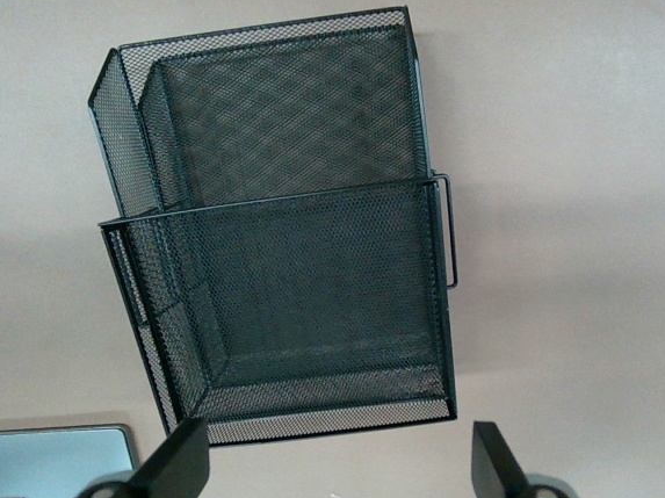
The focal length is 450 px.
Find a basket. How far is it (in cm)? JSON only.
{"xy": [276, 250], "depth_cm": 47.7}
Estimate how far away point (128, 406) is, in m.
0.540
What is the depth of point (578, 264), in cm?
48.9
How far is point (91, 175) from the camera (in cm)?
46.4
